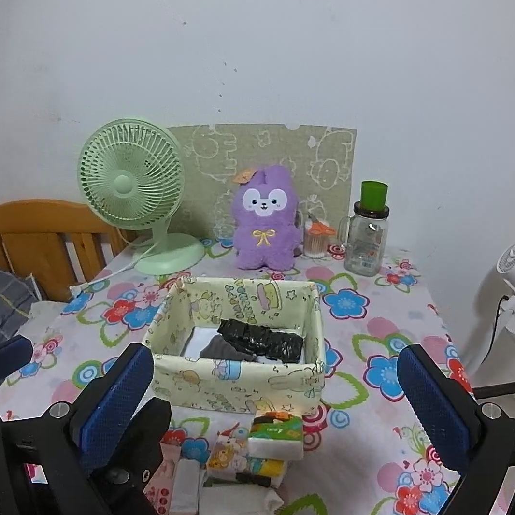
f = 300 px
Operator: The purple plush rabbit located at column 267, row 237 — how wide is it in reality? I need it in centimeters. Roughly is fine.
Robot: 13 centimeters
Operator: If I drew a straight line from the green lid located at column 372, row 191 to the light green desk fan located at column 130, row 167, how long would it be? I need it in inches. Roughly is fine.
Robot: 17 inches
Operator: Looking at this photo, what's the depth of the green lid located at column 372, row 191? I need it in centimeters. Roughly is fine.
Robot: 53 centimeters
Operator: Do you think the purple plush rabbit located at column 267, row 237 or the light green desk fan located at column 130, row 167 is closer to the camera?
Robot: the light green desk fan
